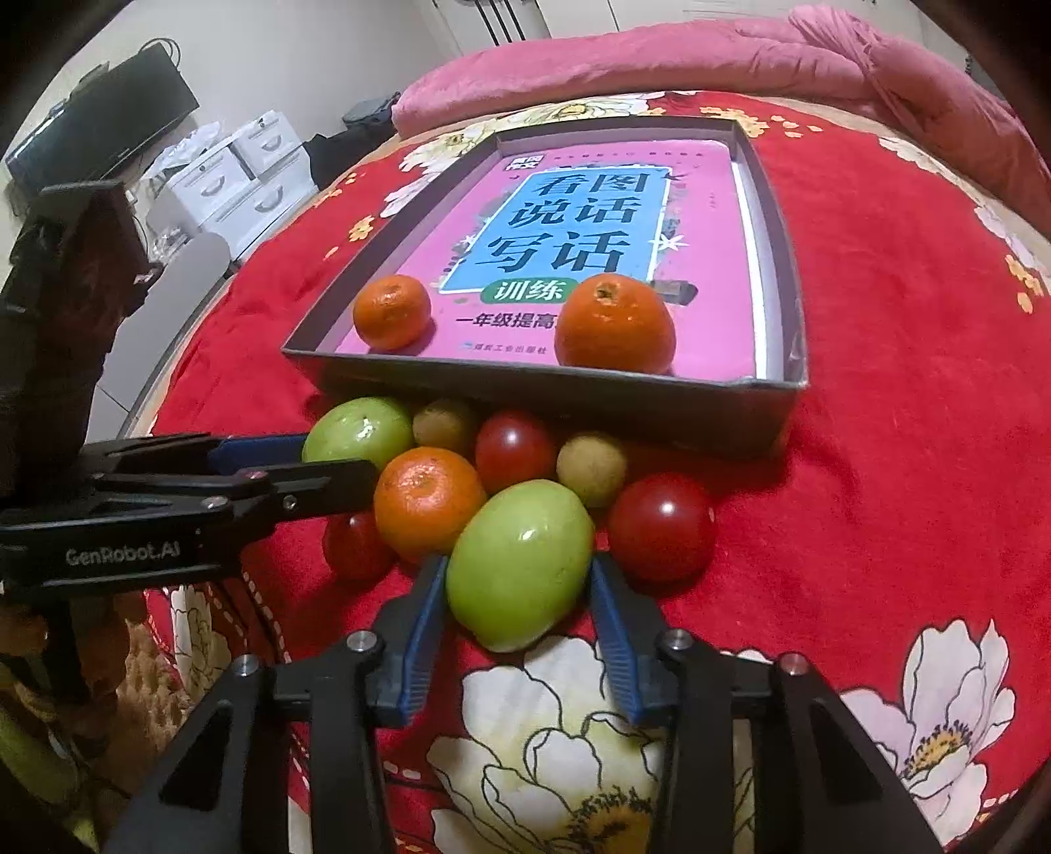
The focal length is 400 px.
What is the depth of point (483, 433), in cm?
13.7
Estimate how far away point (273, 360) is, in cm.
23.9
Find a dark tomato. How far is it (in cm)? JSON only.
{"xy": [355, 550], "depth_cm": 13.7}
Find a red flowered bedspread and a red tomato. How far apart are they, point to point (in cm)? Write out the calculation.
Red flowered bedspread: pixel (534, 772), depth ~ 8.9 cm
Red tomato: pixel (662, 520), depth ~ 10.3 cm
Difference across the image ~ 8.0 cm
Depth difference = 10.3 - 8.9 = 1.4 cm
Total distance = sqrt(difference across the image**2 + depth difference**2) = sqrt(8.0**2 + 1.4**2) = 8.1 cm
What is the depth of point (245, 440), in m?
0.150
